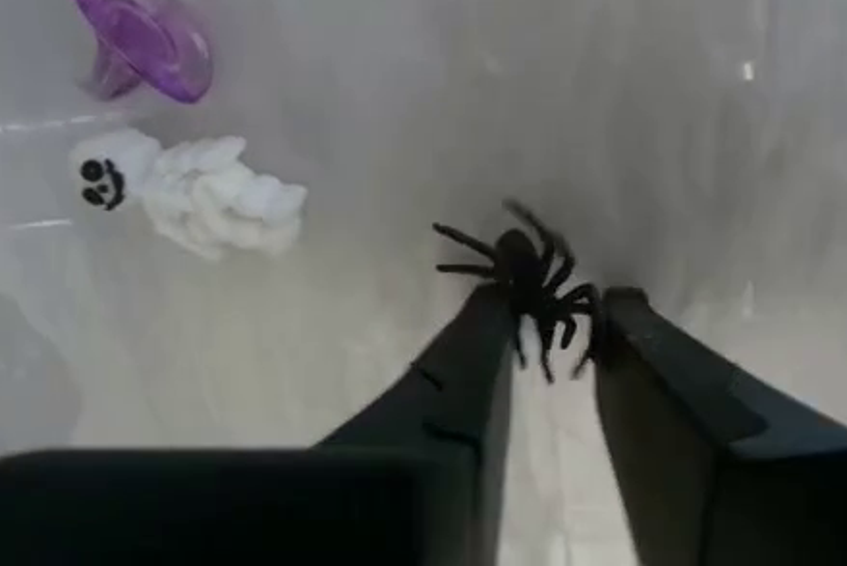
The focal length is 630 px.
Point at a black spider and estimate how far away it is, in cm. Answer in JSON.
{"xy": [519, 269], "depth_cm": 8.6}
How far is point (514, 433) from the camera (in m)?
0.096
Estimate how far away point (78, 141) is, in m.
0.081
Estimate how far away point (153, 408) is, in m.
0.098
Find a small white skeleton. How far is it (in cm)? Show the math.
Pixel: (215, 205)
Endpoints: (81, 188), (301, 204)
Size in pixels = √((301 − 81)² + (204 − 188)²) = 221 px
Actual size ≈ 2.8 cm
Distance = focal length × actual size / size in pixels = 630 × 2.8 / 221 = 8.0 cm
